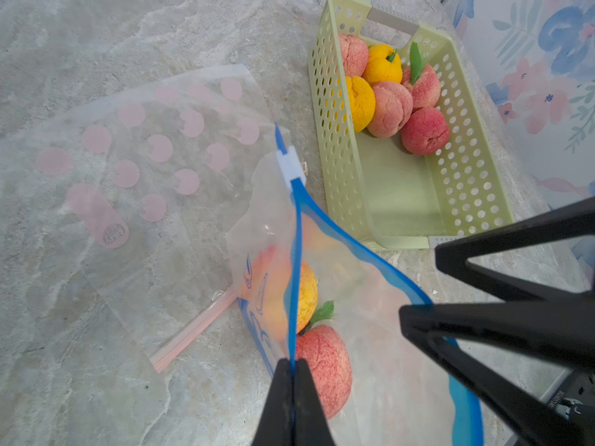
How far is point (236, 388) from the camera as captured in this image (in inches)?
8.45

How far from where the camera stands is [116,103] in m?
0.243

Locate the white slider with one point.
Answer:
[291,166]

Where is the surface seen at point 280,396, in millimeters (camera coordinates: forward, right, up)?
(73, -5, -48)

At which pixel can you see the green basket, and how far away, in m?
[331,155], 0.283 m

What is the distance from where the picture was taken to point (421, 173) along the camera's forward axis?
381 mm

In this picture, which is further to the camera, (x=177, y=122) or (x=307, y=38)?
(x=307, y=38)

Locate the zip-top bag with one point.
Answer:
(378, 347)

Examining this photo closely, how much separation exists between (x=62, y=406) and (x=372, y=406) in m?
0.261

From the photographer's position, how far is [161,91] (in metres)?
0.264

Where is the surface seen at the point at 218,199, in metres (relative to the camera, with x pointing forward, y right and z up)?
(0.255, -0.081, 0.022)

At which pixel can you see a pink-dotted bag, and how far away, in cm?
[135,155], 23.5 cm

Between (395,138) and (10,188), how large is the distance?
1.417ft

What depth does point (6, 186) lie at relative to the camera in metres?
0.196

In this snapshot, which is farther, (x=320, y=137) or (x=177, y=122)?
(x=320, y=137)

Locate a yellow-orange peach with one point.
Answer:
(306, 293)

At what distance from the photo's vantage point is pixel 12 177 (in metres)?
0.199

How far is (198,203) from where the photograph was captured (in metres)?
0.246

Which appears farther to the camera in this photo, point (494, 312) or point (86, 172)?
point (86, 172)

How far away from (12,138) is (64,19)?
0.134 metres

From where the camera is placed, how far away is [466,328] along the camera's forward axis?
89mm

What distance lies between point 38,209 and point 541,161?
0.796 meters
